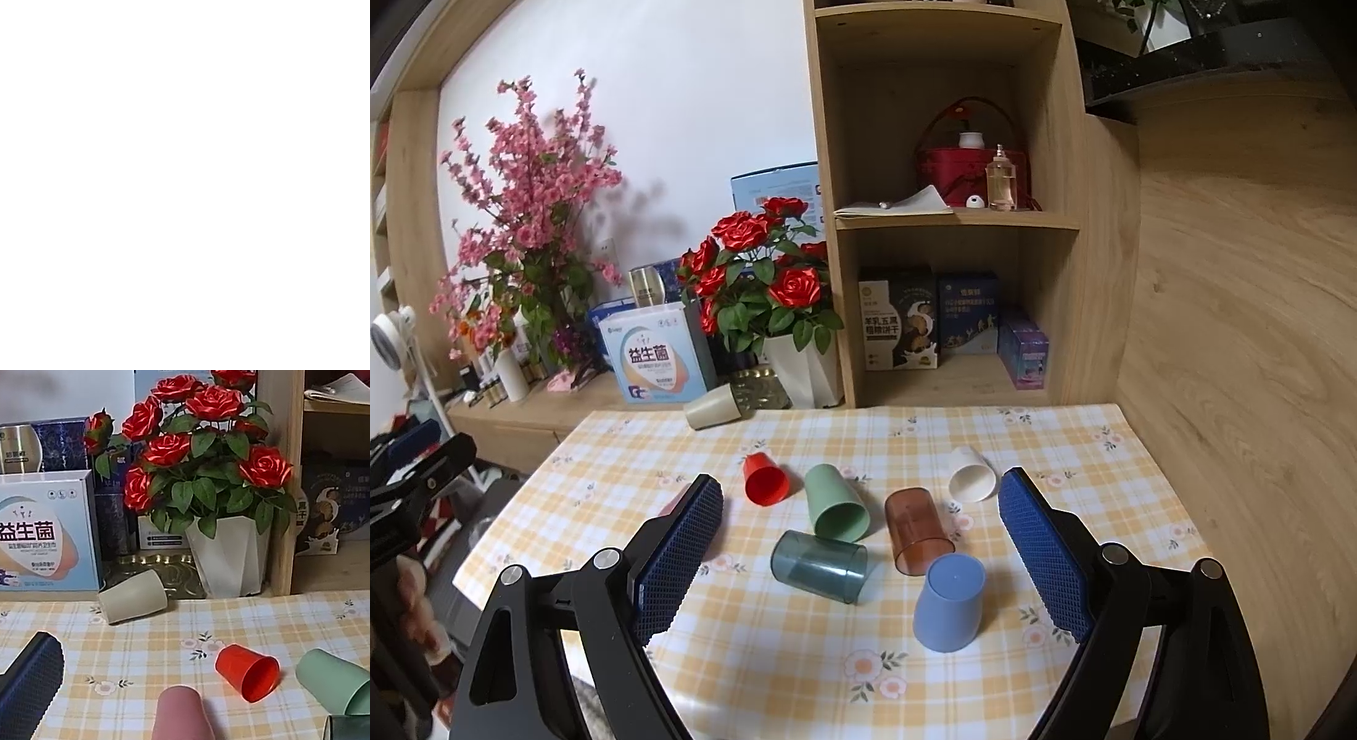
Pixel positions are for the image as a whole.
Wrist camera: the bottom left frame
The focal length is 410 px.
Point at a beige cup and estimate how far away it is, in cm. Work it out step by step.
Position in the image: (133, 596)
Edges: (101, 613), (163, 587)
Size in the image = sqrt((163 - 101)^2 + (613 - 587)^2) = 67 px
Real size ≈ 11.2 cm
Depth = focal length * real size / size in the image = 410 * 11.2 / 67 = 68.5 cm
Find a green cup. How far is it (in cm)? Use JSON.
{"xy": [338, 680], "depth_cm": 45.4}
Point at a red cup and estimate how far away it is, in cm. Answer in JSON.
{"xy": [249, 670], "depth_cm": 52.4}
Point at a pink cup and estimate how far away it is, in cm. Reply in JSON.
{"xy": [183, 735], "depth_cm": 36.4}
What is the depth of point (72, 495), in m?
0.73
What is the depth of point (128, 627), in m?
0.65
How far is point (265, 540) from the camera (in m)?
0.74
